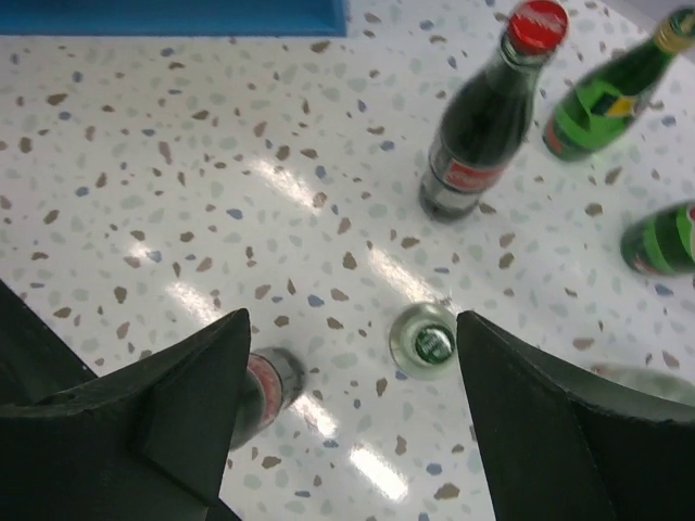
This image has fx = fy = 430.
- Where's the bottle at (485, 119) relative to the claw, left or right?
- My answer: right.
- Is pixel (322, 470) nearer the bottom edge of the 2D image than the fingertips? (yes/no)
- Yes.
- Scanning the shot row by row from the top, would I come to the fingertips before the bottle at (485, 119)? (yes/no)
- No.
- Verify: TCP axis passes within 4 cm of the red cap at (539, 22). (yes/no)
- No
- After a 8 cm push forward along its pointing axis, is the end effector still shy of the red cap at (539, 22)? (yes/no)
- Yes
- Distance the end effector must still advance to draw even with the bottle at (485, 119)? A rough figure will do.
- 16 cm along the approach axis.
